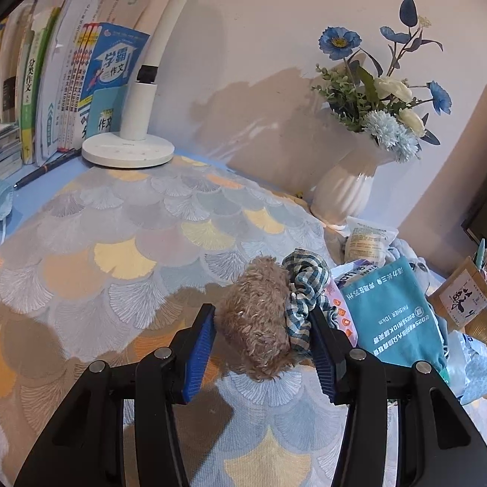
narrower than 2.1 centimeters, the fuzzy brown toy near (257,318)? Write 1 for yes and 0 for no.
0
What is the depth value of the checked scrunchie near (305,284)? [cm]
11.6
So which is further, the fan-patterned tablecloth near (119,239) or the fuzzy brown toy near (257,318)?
fan-patterned tablecloth
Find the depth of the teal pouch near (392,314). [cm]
17.1
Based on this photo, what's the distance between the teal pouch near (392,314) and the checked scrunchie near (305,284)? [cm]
11.4
